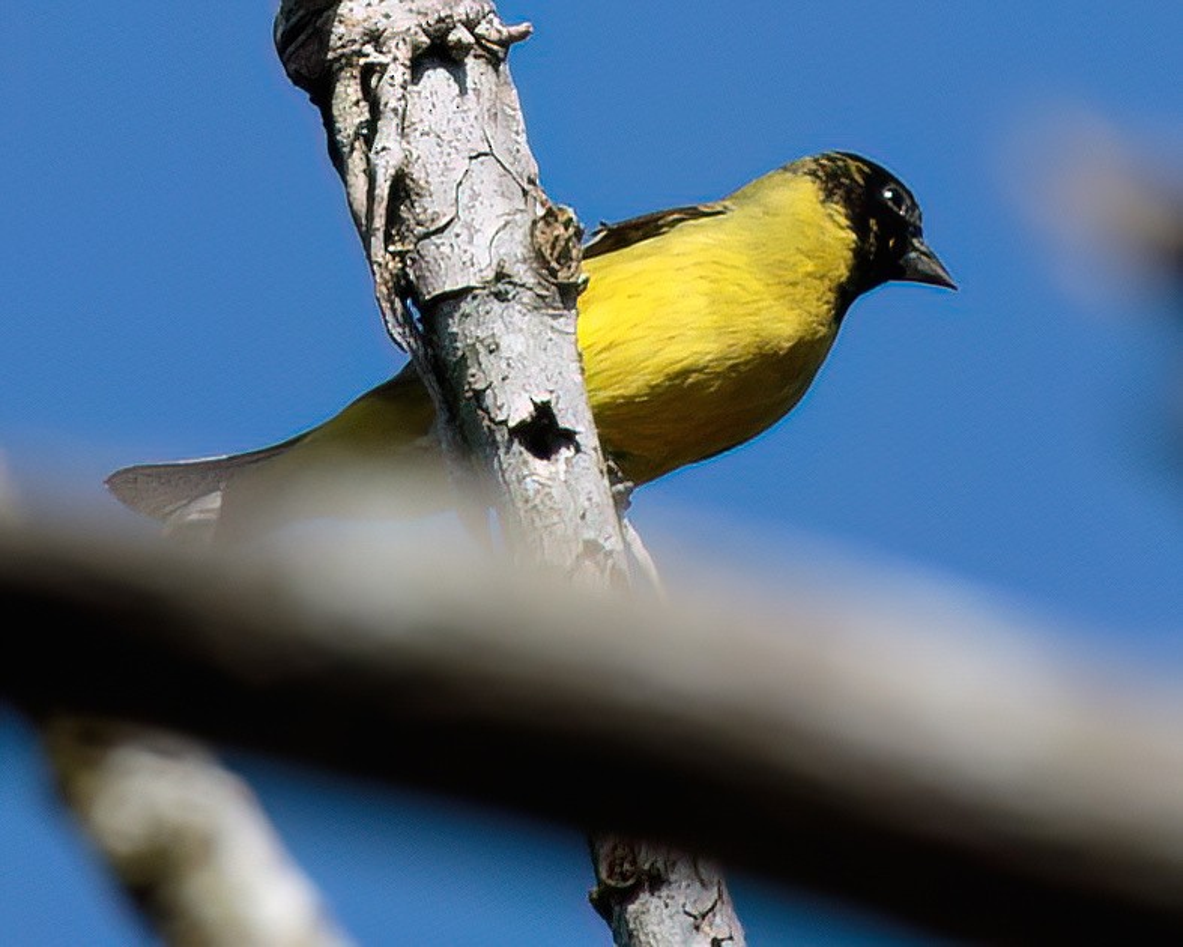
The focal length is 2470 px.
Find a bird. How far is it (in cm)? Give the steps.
Location: (641, 344)
Endpoints: (166, 531), (917, 224)
Size in the image = sqrt((917 - 166)^2 + (531 - 224)^2) = 811 px
True size ≈ 10.2 cm
Distance from the camera = focal length * true size / size in the image = 2470 * 10.2 / 811 = 31.1 cm
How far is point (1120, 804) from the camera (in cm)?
13.3
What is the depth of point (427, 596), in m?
0.13
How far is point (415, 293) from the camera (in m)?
0.24
